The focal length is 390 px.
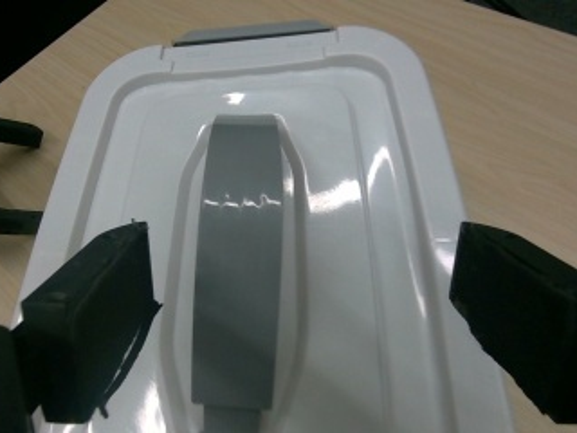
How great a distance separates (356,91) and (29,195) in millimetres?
291

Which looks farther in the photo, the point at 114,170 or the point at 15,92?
the point at 15,92

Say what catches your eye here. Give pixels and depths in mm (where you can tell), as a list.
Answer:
- white lid (392, 224)
- grey latch (251, 33): 212 mm
- grey handle (238, 262)

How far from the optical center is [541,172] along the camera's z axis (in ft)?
0.995

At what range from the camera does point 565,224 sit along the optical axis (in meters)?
0.283

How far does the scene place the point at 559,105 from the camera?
0.331m

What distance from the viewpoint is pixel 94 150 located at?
0.620ft

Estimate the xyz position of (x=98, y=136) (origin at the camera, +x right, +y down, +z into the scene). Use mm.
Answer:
(-96, -40, 192)

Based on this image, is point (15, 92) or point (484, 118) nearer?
point (484, 118)

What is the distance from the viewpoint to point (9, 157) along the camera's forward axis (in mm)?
348

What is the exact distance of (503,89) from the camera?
343mm

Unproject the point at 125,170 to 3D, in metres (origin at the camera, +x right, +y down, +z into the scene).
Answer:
(-0.086, -0.024, 0.201)

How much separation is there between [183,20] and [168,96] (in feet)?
0.833

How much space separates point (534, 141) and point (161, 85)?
28.3 cm

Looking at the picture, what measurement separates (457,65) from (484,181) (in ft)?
0.402

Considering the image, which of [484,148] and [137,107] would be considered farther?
[484,148]

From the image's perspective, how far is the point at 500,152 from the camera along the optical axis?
314 millimetres

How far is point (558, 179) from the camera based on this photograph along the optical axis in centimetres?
29.9
